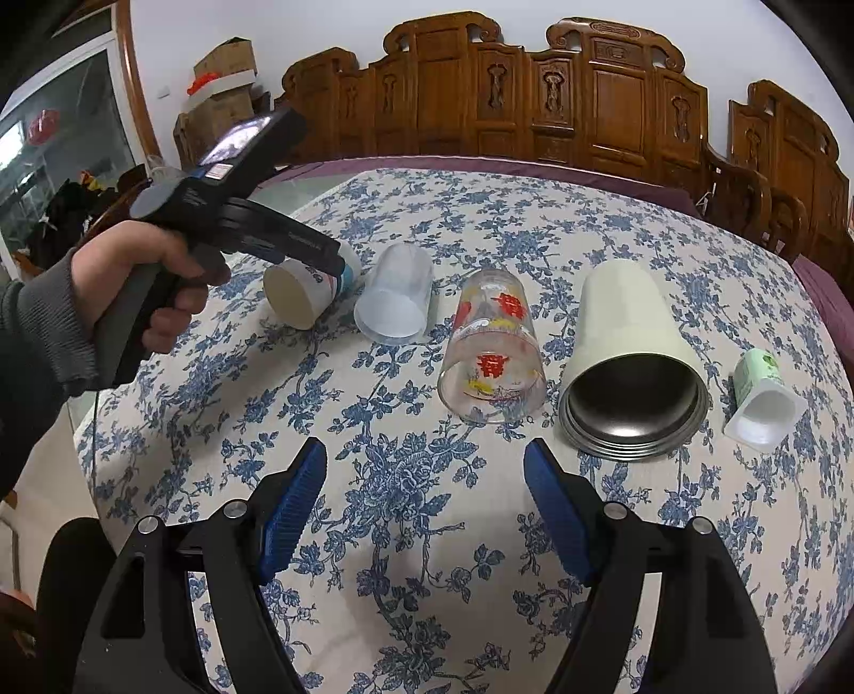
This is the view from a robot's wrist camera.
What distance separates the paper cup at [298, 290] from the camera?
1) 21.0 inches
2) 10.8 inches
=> 2
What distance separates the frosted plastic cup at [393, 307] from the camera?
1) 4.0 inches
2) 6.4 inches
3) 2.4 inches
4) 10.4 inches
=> 4
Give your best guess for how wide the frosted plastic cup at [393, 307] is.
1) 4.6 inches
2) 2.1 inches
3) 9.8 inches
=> 2
